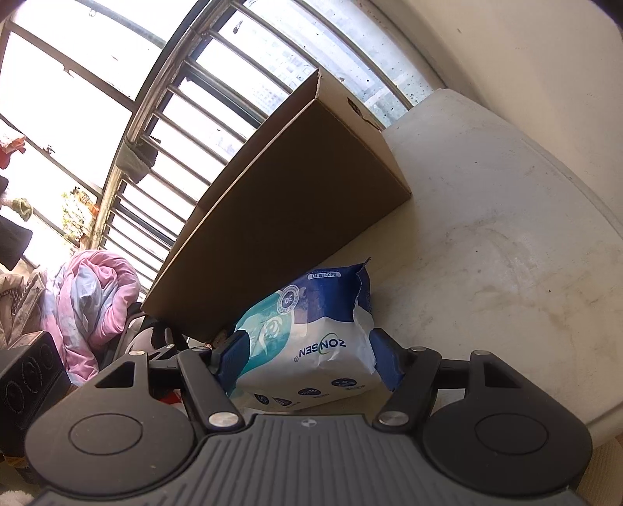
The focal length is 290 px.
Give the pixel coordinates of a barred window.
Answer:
(156,97)

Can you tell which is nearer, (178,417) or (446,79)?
(178,417)

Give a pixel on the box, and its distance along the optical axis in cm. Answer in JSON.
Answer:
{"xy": [280, 218], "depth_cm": 23.8}

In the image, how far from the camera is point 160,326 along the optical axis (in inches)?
13.89

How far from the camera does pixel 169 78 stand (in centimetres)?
69.2

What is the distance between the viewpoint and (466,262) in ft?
0.503

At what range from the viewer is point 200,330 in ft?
1.203

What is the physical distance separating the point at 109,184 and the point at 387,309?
1283 mm

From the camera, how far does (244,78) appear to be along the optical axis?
748 millimetres

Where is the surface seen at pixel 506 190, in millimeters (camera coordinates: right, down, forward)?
(132, -50, 150)

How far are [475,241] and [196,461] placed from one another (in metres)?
0.178

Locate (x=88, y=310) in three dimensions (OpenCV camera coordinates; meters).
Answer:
(-0.508, 0.107, 0.516)

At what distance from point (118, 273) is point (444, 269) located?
78.5cm

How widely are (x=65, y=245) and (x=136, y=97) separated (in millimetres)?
1156

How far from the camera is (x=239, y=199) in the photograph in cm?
22.6

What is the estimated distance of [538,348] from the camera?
0.093 m

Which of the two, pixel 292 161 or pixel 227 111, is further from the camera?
pixel 227 111

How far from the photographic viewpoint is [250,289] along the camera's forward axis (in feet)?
0.996

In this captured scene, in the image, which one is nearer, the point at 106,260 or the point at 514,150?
the point at 514,150
